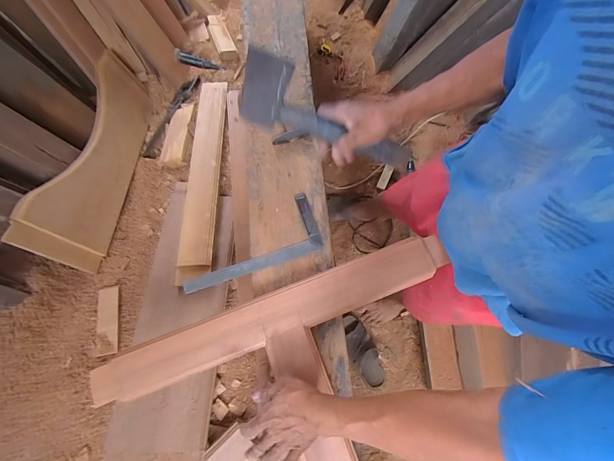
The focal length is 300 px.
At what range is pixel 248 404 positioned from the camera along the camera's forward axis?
0.688 meters

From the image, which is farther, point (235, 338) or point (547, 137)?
point (235, 338)

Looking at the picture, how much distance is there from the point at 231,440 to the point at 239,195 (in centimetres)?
62.5

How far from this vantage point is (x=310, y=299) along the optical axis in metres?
0.564

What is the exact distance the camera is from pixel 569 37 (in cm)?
21.0

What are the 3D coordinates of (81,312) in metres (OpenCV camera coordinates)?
(-0.527, 0.191, 0.689)

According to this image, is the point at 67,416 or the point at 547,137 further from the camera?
the point at 67,416

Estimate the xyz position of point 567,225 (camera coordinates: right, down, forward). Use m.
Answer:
(0.209, -0.004, 0.237)

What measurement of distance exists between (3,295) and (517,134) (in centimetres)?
92.5

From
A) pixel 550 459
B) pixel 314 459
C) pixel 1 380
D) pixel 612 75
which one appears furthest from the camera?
pixel 1 380

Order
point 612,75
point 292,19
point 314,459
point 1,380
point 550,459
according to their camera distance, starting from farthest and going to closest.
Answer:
point 292,19 → point 1,380 → point 314,459 → point 550,459 → point 612,75

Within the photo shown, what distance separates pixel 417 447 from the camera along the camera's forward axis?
1.052ft

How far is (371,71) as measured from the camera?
1570mm

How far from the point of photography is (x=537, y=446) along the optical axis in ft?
0.767

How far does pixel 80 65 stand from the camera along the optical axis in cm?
89.7

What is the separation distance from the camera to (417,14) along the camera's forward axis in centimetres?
126.4

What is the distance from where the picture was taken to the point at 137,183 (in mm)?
907

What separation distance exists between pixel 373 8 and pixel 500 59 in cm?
156.2

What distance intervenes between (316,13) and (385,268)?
5.493ft

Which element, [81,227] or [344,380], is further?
[81,227]

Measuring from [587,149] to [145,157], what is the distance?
1047 mm

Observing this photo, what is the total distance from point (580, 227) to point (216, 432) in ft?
2.499

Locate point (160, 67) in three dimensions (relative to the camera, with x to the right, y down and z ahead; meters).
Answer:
(-0.515, -0.571, 1.034)
